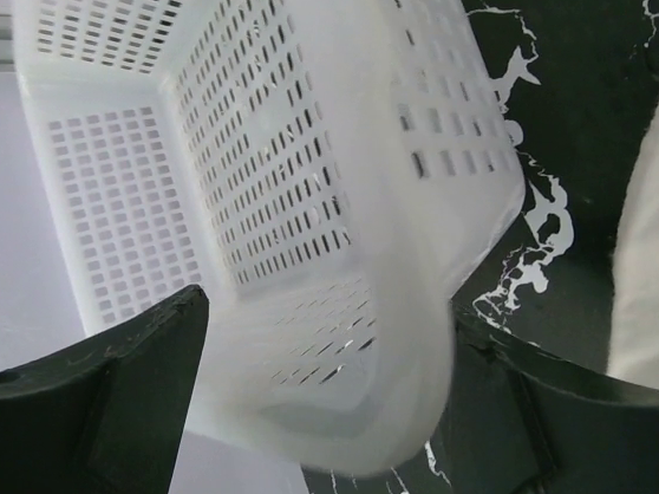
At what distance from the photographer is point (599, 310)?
6.09 inches

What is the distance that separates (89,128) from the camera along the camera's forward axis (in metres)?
0.353

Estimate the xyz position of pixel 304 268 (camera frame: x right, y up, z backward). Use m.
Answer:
(-0.015, -0.013, -0.272)

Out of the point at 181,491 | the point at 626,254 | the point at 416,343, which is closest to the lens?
the point at 416,343

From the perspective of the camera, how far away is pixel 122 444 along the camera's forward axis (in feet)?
0.283

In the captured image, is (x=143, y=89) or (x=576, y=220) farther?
(x=143, y=89)

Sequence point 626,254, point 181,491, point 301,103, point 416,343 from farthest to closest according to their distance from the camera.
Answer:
point 181,491 > point 301,103 > point 626,254 > point 416,343

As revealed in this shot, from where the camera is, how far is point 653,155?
0.425ft

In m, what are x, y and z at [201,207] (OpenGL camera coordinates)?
(-0.103, 0.032, -0.368)

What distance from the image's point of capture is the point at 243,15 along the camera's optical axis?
0.260 metres

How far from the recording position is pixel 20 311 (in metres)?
0.321

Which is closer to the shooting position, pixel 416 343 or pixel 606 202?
pixel 416 343

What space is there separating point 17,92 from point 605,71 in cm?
39.0

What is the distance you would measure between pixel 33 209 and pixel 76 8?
14.9cm

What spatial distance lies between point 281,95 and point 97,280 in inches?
7.89

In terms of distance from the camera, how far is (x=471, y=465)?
0.326ft

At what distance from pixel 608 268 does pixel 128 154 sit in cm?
33.9

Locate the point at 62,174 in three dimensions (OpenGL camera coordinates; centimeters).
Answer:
(-20.2, 5.5, -33.8)

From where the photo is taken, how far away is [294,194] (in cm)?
26.3

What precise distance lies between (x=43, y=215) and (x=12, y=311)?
7.3cm

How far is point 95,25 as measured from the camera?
0.298 metres

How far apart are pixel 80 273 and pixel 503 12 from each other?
316 millimetres

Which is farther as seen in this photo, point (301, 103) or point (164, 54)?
point (164, 54)
